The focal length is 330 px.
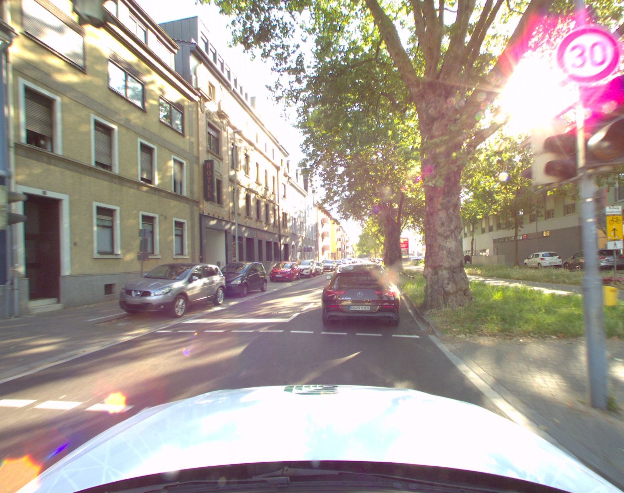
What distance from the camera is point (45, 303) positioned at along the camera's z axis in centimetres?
1073

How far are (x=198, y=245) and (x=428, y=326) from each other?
51.1ft

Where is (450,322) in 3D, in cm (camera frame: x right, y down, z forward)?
(299, 164, 717)

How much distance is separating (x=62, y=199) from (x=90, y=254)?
213cm

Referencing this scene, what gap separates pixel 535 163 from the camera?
4042mm

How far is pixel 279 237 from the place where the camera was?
36.4 meters

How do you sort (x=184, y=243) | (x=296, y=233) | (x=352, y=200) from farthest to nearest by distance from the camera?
(x=296, y=233)
(x=352, y=200)
(x=184, y=243)

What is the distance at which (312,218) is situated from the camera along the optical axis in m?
56.1

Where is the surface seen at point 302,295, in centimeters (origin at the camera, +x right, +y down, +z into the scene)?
(-46, 214, 1455)

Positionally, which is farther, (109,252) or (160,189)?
(160,189)

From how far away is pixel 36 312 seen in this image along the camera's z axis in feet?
33.1

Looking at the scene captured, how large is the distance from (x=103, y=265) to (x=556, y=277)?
1966 centimetres

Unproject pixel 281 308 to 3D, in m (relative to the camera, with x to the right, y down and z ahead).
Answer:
(-1.03, 1.99, 10.64)

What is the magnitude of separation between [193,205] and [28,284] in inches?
400

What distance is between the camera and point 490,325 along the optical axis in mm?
6772

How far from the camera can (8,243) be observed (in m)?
9.31

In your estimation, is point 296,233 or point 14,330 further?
point 296,233

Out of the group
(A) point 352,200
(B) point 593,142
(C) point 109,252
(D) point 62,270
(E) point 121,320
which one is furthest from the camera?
(A) point 352,200

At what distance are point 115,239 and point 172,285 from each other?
5776 millimetres

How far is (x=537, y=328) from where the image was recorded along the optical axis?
6318 mm

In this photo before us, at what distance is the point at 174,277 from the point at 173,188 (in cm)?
770

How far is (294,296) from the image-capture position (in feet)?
46.5

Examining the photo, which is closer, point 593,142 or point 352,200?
point 593,142
